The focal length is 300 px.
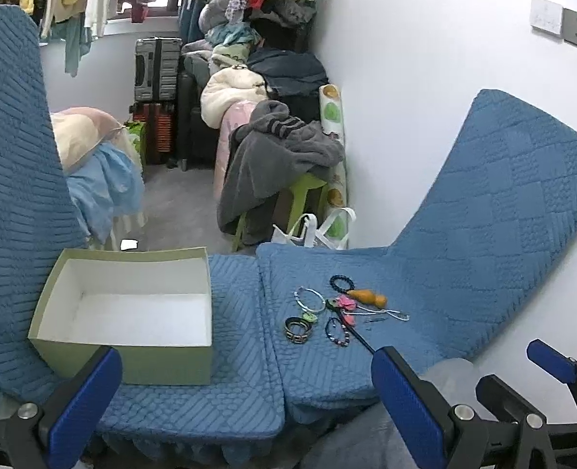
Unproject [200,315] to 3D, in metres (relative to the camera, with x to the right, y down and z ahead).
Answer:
(-0.144, 0.133, 0.460)

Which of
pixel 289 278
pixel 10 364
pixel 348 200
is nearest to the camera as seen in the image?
pixel 10 364

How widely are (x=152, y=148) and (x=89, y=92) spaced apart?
91.7 centimetres

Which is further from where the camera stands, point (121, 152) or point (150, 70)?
point (150, 70)

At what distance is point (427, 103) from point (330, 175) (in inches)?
16.35

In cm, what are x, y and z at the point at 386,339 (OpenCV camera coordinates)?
(19.2, 19.4, 52.1)

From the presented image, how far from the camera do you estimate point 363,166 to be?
3.558 feet

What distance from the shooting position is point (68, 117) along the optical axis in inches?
19.93

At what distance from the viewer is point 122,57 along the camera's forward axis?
1.686m

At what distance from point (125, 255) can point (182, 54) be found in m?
1.590

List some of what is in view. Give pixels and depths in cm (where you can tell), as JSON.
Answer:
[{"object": "orange wooden pendant", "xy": [368, 298], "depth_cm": 57.5}, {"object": "thin hoop bracelet", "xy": [309, 299]}, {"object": "long dark hairpin", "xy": [363, 342], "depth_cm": 49.7}, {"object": "blue padded seats", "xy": [245, 379], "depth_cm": 38.8}, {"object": "dark patterned bangle", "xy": [299, 328]}, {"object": "beaded bracelet", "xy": [337, 333]}]

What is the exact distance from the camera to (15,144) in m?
0.256

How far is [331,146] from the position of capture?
0.950 m

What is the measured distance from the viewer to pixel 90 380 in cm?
7.1

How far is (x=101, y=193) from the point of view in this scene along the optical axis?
589 mm

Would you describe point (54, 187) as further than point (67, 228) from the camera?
No

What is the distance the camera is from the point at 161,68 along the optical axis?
1391 mm

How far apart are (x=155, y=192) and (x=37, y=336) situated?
4.446 ft
